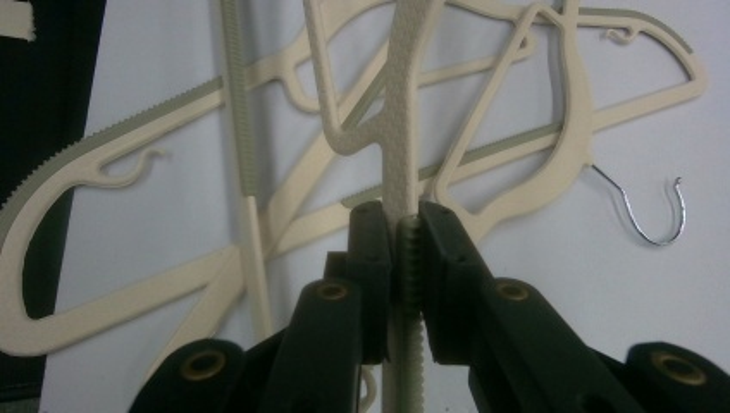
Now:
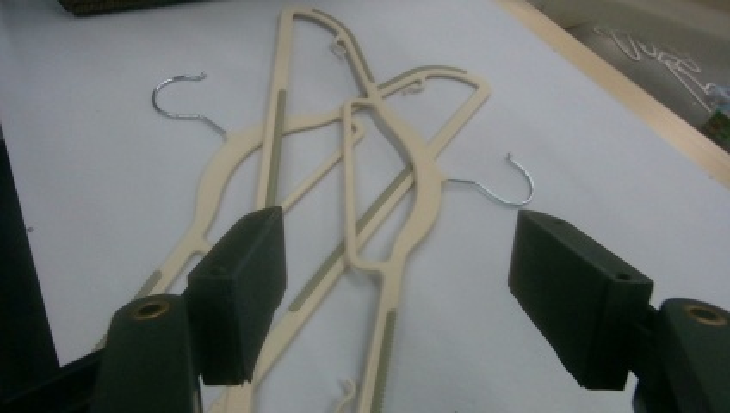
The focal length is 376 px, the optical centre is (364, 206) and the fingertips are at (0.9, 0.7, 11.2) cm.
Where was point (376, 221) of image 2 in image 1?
[486, 163]
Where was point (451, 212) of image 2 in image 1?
[571, 203]
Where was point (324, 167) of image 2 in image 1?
[465, 68]
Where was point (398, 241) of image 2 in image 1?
[497, 201]
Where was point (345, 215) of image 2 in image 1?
[457, 138]
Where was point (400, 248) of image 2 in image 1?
[495, 210]
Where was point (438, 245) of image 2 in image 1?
[535, 230]
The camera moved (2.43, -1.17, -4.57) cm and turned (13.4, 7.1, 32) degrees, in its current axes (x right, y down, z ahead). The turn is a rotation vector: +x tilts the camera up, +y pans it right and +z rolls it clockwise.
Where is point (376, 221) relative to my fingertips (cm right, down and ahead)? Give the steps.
Match in image 1: (486, 163)
Lens distortion: small
Without the rotation = (486, 163) rotated by (-13.4, -7.1, -32) degrees = (421, 204)
Disparity in x = 421 − 376 = 45 px
Pixels from centre = 421 − 364 = 57 px
Depth = (focal length × move right − pixels from centre × move ahead) / disparity = (376 × 2.43 − 57 × (-4.57)) / 45 = (913.68 − (-260.49)) / 45 = 1174.17 / 45 = 26.1 cm
Right of the camera = (x − centre x) × depth / focal length = (376 − 364) × 26.1 / 376 = 0.8 cm
Down from the camera = (y − centre y) × depth / focal length = (221 − 206) × 26.1 / 376 = 1.0 cm
Offset = (right, down, depth) − fingertips = (0.8, 1.0, 26.1) − (0.9, 0.7, 11.2) = (-0.1, 0.3, 14.9) cm
Between the fingers? no
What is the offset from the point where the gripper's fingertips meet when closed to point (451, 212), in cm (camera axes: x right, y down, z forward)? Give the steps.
Match in image 1: (571, 203)
Lens distortion: small
Without the rotation = (571, 203) rotated by (-13.4, -7.1, -32) degrees = (507, 194)
Disparity in x = 507 − 451 = 56 px
Pixels from centre = 507 − 364 = 143 px
Depth = (focal length × move right − pixels from centre × move ahead) / disparity = (376 × 2.43 − 143 × (-4.57)) / 56 = (913.68 − (-653.51)) / 56 = 1567.19 / 56 = 28.0 cm
Right of the camera = (x − centre x) × depth / focal length = (451 − 364) × 28.0 / 376 = 6.5 cm
Down from the camera = (y − centre y) × depth / focal length = (212 − 206) × 28.0 / 376 = 0.4 cm
Offset = (right, down, depth) − fingertips = (6.5, 0.4, 28.0) − (0.9, 0.7, 11.2) = (5.6, -0.3, 16.8) cm
Between the fingers? no
